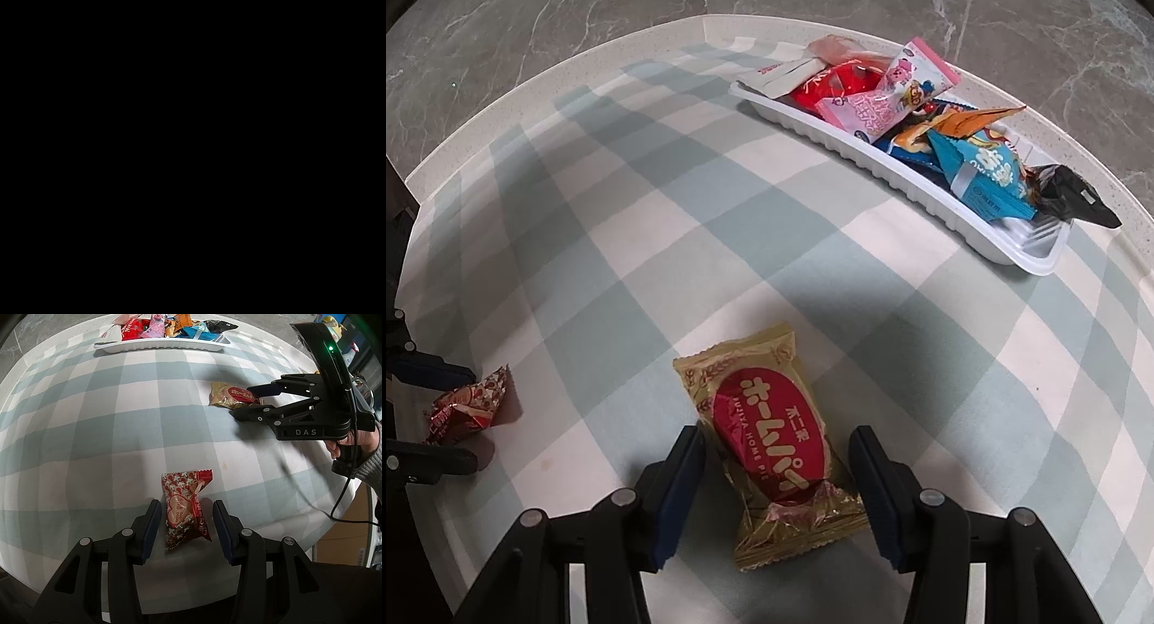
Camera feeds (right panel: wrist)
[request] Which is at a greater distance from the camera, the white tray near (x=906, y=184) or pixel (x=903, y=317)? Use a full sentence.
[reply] Between the white tray near (x=906, y=184) and pixel (x=903, y=317), the one lying at greater depth is the white tray near (x=906, y=184).
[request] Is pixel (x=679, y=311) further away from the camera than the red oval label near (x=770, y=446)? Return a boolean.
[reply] True
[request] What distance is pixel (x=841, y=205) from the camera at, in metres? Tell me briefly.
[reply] Pixel (x=841, y=205) has a depth from the camera of 0.183 m.
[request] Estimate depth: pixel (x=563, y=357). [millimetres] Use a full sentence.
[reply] Relative to the camera, pixel (x=563, y=357) sits at a depth of 137 mm.
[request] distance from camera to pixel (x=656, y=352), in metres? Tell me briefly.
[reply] From the lens, pixel (x=656, y=352) is about 0.137 m away.
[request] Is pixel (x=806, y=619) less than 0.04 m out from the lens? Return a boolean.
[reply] False
